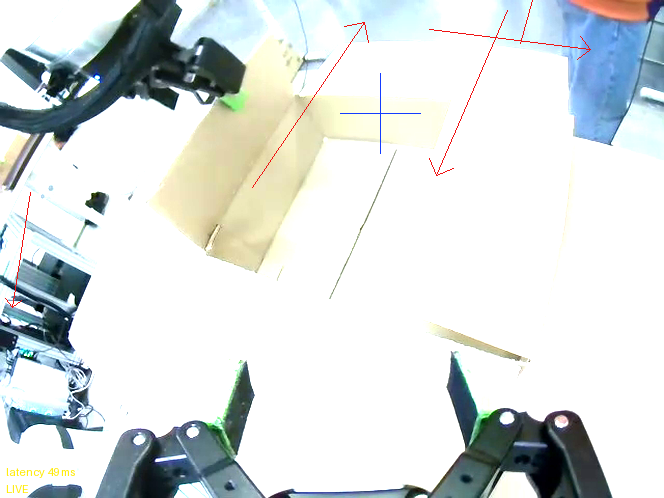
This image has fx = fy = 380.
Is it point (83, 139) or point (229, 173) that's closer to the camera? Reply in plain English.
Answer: For point (83, 139) versus point (229, 173), closer to the camera is point (229, 173).
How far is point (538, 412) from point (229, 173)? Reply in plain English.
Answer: A string stretched from point (538, 412) to point (229, 173) would measure 414 millimeters.
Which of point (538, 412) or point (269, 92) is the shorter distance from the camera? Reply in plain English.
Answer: Between point (269, 92) and point (538, 412), the nearer to the camera turns out to be point (538, 412).
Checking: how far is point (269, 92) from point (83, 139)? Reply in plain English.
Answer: Point (83, 139) lies at a distance from point (269, 92) of about 3991 millimeters.
